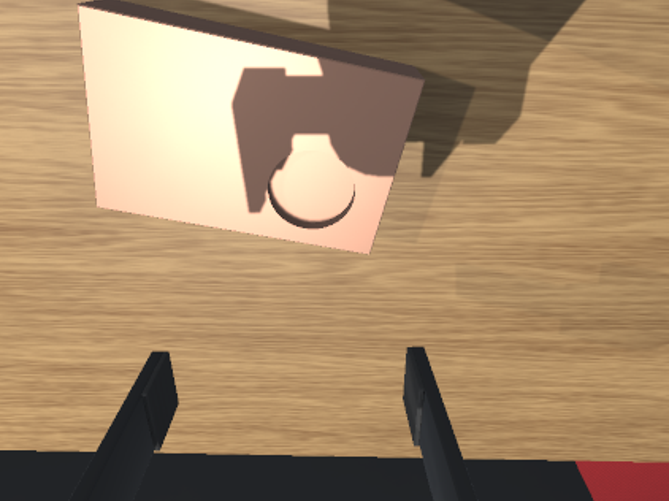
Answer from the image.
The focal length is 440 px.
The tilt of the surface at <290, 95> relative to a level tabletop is 0 deg.
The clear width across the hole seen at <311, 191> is 3.6 centimetres.
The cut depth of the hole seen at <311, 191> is 0.6 centimetres.
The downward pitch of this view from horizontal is 56 deg.
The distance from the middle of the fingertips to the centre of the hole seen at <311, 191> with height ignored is 1.7 centimetres.
